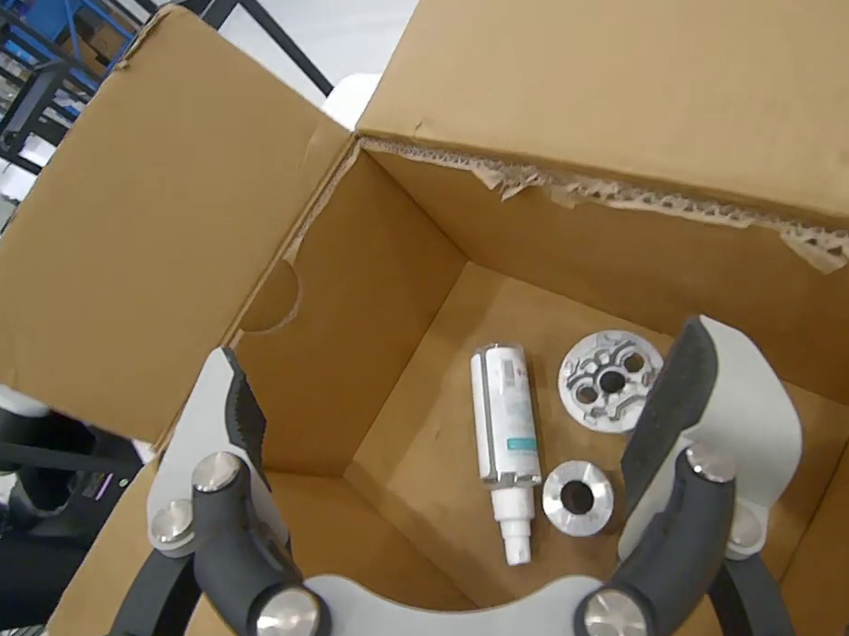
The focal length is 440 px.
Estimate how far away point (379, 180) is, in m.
0.29
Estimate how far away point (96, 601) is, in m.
0.22
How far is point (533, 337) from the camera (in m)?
0.33
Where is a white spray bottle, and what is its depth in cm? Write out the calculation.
Pixel: (504, 415)
Edges: (493, 344), (521, 564)
Size in the image = sqrt((521 - 493)^2 + (564 - 344)^2) = 222 px
Physical size: about 13.5 cm
Depth = focal length * physical size / size in the image = 440 * 13.5 / 222 = 26.8 cm
